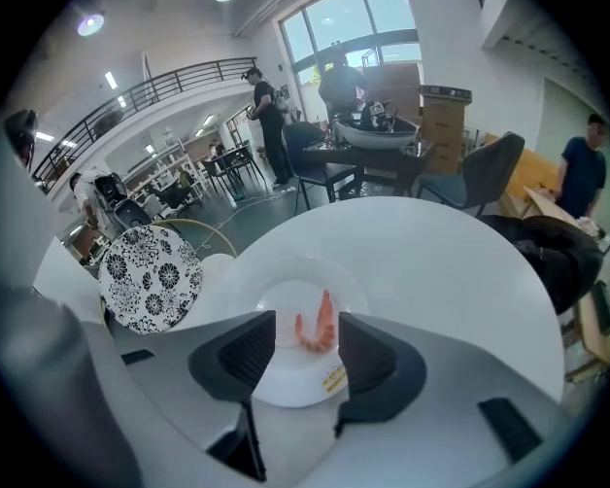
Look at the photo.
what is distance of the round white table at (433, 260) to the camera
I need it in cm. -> 16.7 centimeters from the camera.
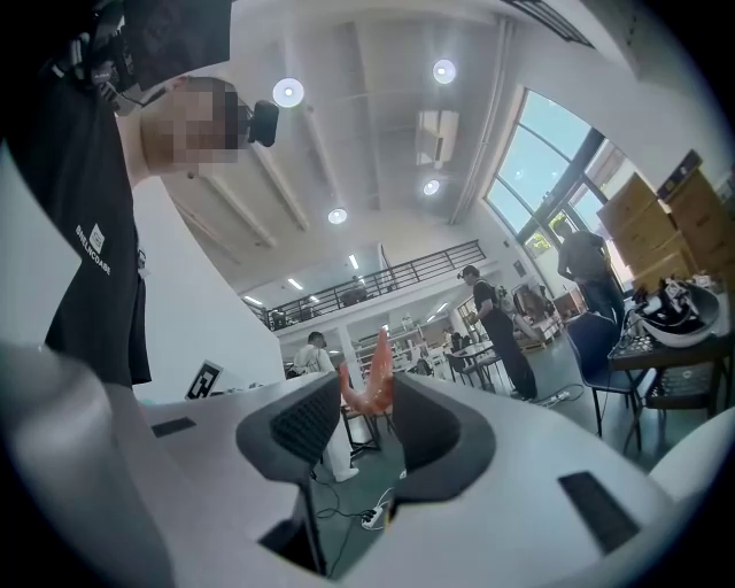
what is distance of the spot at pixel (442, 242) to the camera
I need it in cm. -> 573.5 centimeters from the camera.
